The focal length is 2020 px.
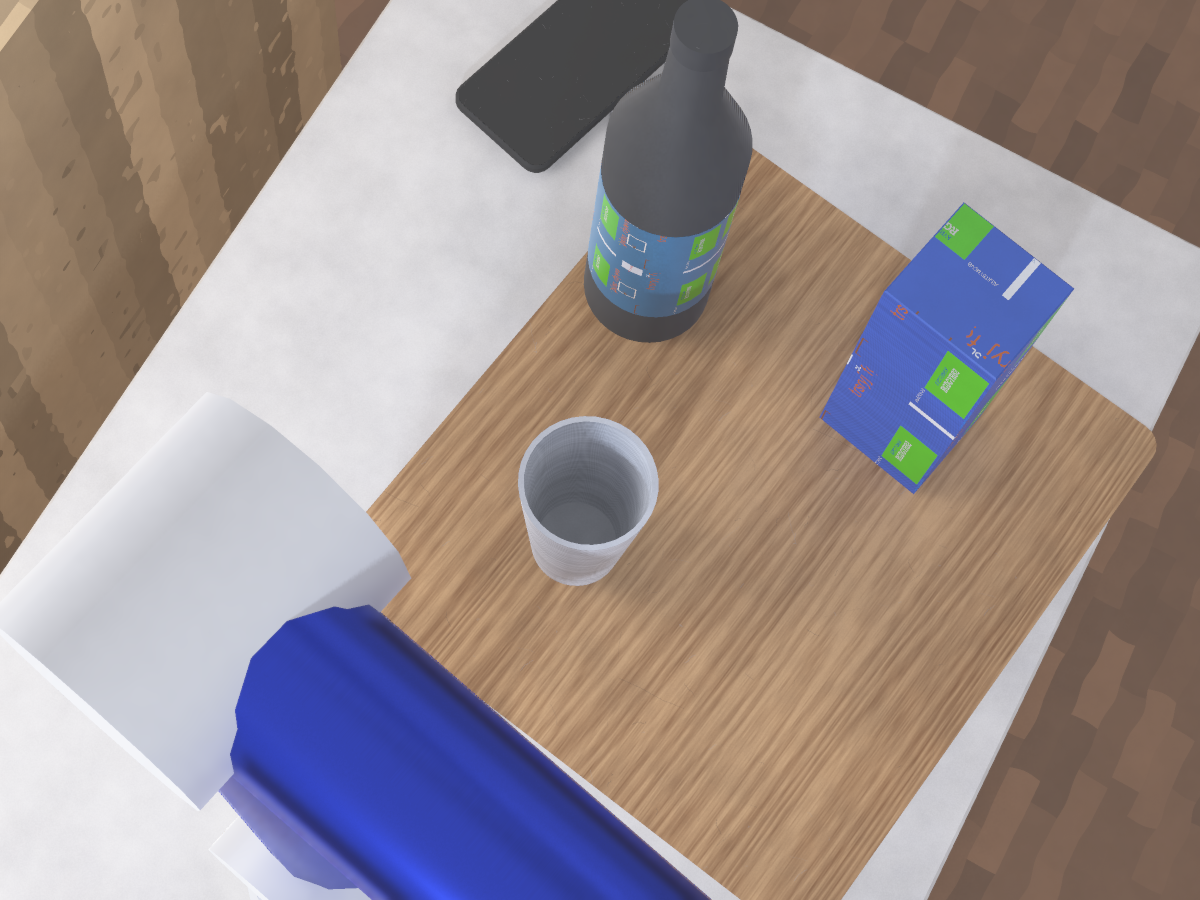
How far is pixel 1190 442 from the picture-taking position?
1.914m

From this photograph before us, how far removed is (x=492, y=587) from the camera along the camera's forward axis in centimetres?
115.0

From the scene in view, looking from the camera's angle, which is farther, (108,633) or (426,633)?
(426,633)

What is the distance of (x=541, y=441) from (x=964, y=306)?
0.751 ft

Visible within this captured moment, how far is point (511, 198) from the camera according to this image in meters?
1.229

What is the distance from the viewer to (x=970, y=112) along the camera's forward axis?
2.011m

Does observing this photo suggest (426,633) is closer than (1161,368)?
Yes

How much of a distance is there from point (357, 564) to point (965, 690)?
587mm

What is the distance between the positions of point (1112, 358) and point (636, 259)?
1.047ft

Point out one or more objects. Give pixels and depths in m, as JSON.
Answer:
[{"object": "bottle", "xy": [669, 184], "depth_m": 1.018}, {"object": "box", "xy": [942, 346], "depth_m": 1.018}]

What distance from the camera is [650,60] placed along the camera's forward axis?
1.256 m

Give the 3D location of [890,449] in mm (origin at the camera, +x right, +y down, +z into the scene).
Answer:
(166, 0, 1159)

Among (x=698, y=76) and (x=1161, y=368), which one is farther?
(x=1161, y=368)

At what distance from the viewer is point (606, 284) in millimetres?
1153

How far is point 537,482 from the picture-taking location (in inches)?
43.42

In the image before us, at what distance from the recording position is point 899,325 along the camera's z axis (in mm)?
1033

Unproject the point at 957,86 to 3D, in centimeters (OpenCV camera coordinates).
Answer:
(35.7, -36.3, 202.0)

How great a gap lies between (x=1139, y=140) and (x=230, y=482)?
1.560 m
